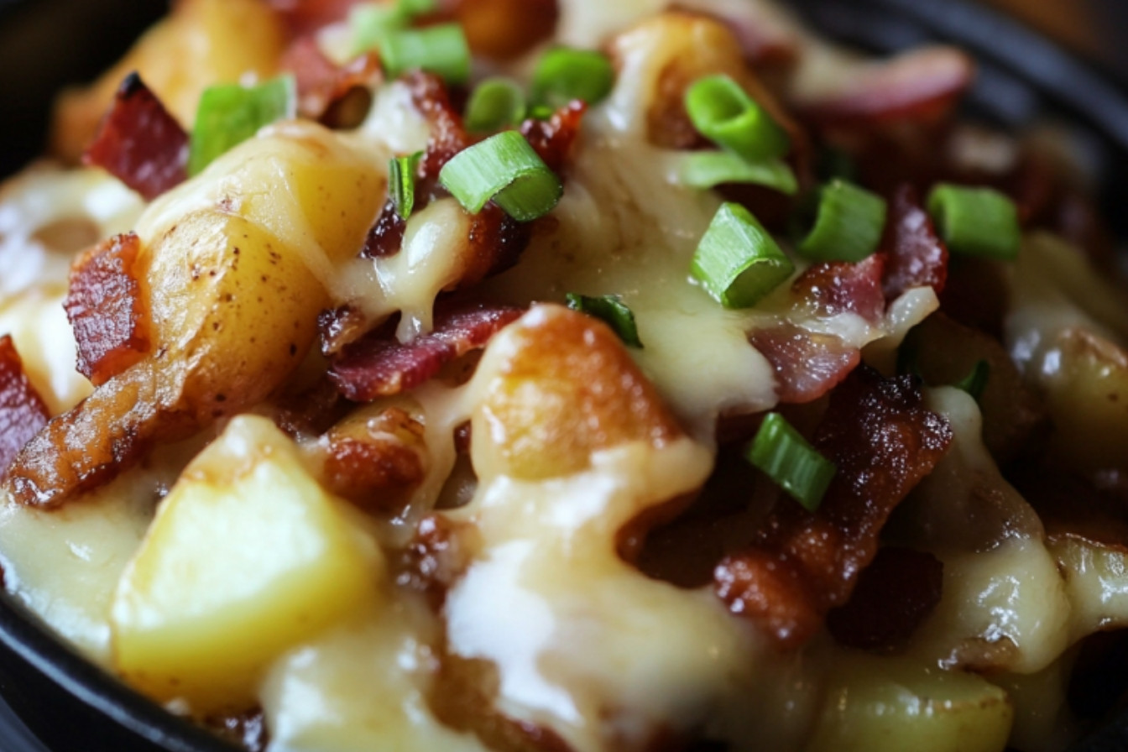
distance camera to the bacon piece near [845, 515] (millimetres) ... 190
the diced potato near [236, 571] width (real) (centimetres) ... 2.7
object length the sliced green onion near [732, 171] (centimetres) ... 1.5
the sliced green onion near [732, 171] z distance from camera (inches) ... 8.8
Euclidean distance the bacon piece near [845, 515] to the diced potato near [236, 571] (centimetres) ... 6.6
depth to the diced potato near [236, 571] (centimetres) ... 17.5
